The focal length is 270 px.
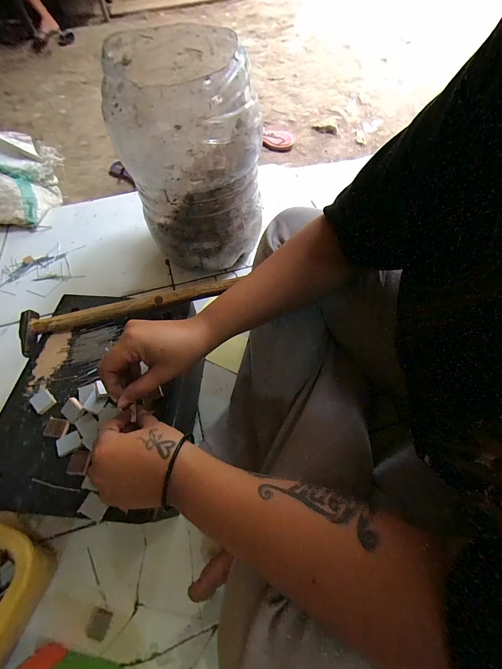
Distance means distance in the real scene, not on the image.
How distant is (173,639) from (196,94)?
666 mm

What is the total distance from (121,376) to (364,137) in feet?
4.17

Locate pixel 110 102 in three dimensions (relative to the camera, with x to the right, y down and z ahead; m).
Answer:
(-0.188, -0.311, 0.366)

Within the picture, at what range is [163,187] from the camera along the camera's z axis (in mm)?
421

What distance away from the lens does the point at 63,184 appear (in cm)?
100.3

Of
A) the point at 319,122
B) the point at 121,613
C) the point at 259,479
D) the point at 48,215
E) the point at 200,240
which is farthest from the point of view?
the point at 319,122

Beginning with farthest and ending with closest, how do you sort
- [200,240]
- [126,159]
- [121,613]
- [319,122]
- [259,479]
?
[319,122]
[200,240]
[126,159]
[121,613]
[259,479]

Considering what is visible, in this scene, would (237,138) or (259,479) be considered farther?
(237,138)

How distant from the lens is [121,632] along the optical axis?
329mm

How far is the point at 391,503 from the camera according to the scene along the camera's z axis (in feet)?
0.92

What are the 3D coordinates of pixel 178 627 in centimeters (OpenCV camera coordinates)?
(-8.8, 35.5, 33.0)

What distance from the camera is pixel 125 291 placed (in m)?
0.60

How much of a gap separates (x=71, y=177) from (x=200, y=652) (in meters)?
1.33

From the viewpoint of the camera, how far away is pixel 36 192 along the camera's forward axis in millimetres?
746

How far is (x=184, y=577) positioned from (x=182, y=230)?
20.50 inches

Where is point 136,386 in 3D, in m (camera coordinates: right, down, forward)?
(-0.111, 0.050, 0.264)

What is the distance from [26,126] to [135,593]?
181.3cm

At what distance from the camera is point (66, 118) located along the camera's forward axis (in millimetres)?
1294

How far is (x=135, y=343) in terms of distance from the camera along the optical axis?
249mm

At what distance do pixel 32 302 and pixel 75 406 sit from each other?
0.41 meters

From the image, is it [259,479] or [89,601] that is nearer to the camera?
[259,479]

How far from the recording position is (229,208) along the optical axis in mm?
475

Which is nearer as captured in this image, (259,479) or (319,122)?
(259,479)
